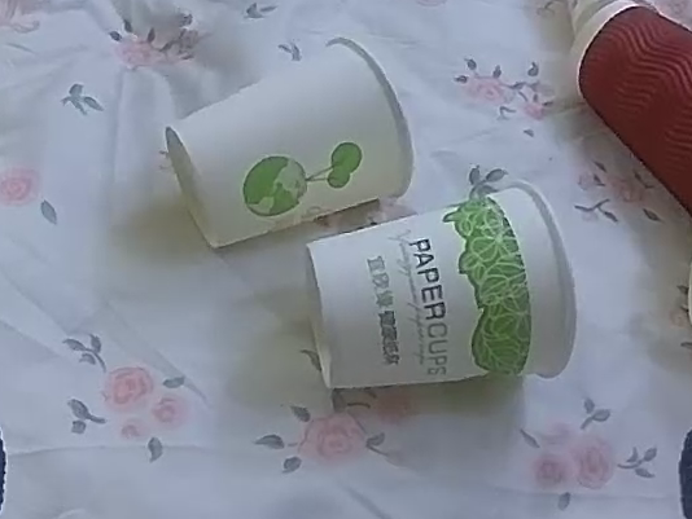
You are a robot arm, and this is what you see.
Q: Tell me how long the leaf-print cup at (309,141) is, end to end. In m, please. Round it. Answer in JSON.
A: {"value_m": 0.09}
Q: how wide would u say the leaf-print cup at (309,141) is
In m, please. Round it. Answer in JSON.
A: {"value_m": 0.06}
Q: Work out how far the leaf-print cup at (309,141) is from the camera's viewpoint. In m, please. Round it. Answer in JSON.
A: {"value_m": 0.30}
